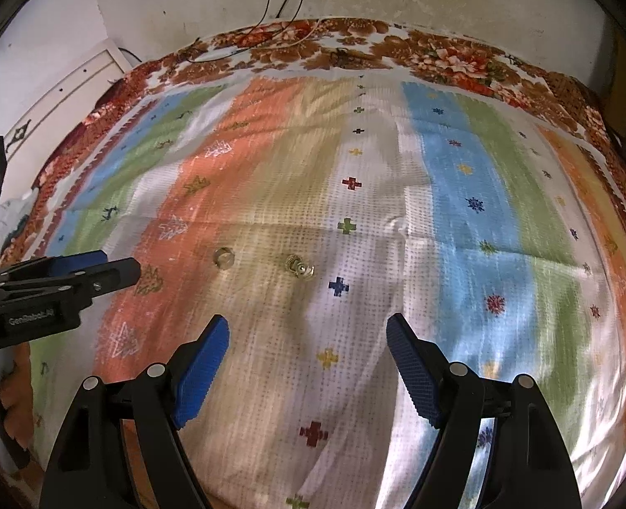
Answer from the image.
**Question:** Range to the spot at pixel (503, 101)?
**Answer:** 39.9 cm

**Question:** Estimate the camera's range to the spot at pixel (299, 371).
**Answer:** 17.3 cm

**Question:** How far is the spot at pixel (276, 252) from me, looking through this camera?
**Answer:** 22.6 cm

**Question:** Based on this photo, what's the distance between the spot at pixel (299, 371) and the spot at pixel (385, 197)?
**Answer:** 17.9 cm

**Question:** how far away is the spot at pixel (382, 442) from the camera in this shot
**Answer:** 13.8 cm

